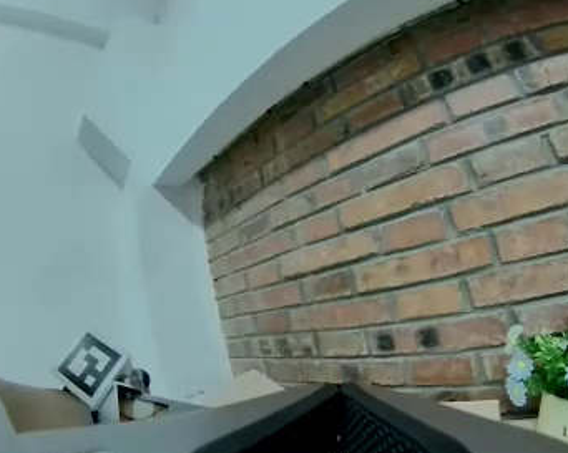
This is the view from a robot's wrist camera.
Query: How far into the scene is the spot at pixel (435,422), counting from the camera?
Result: Approximately 0.051m.
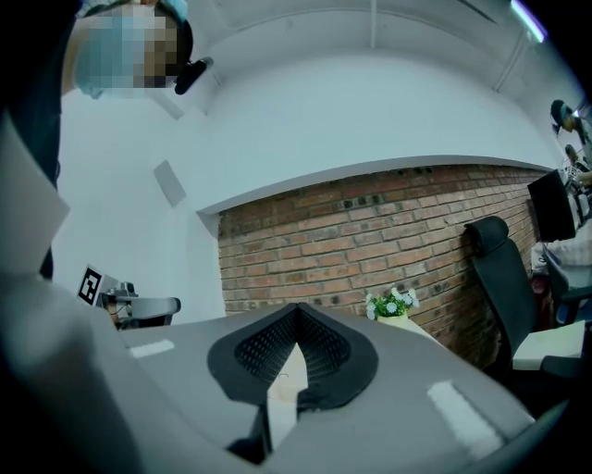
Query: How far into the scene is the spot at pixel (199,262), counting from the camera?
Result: Approximately 0.612m.
